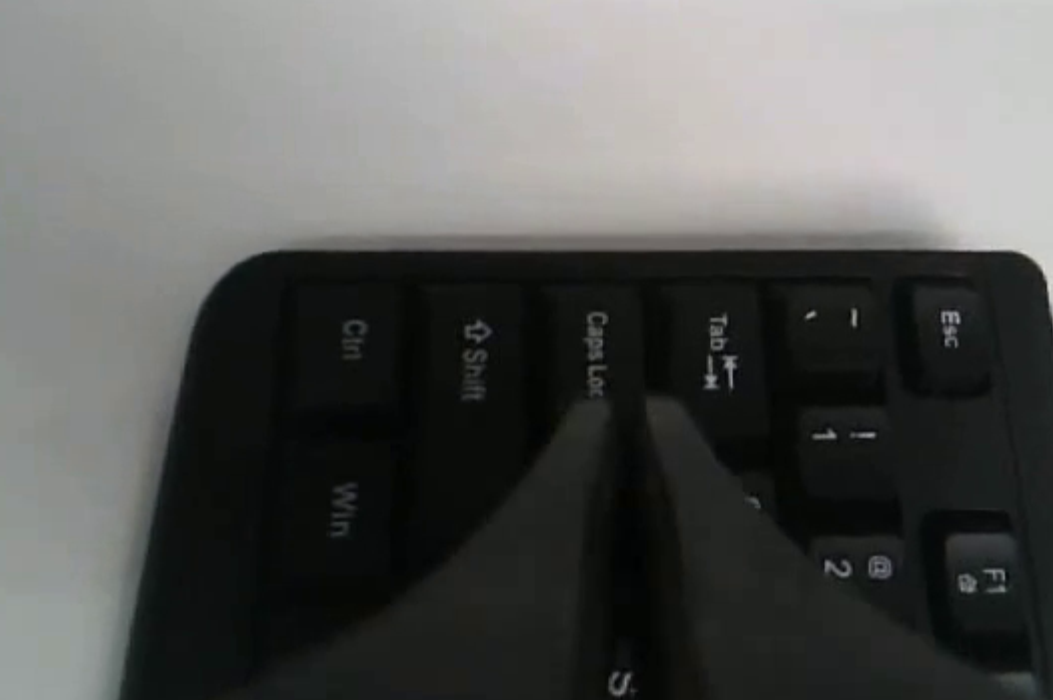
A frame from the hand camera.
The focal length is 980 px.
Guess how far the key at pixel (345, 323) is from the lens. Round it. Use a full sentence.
In this image, the depth of the key at pixel (345, 323) is roughly 6 in.
